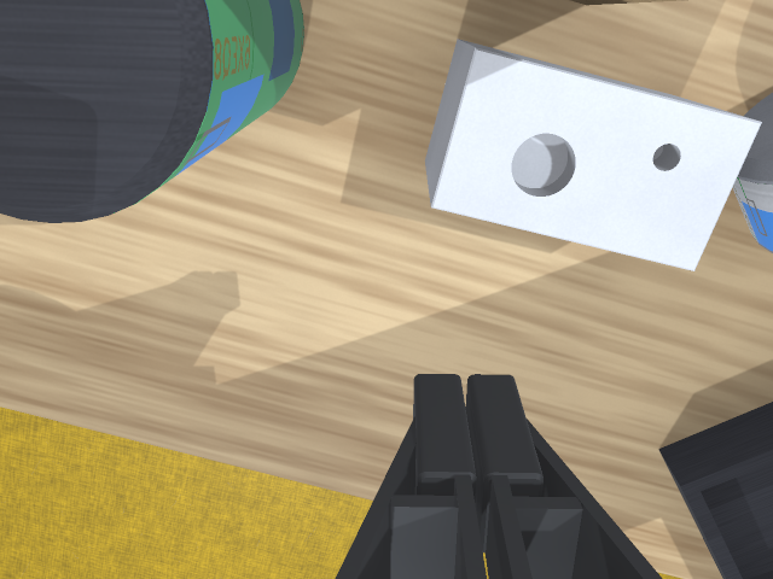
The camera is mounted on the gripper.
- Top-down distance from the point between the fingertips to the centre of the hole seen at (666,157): 6.3cm
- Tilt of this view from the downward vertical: 23°
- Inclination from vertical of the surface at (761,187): 15°
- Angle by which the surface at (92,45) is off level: 0°
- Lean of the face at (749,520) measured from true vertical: 90°
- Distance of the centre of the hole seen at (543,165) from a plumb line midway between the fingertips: 3.4cm
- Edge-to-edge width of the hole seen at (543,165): 1.7cm
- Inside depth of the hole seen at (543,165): 0.9cm
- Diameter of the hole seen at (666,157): 0.7cm
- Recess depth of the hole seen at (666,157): 1.3cm
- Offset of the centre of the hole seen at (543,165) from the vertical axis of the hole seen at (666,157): 3.2cm
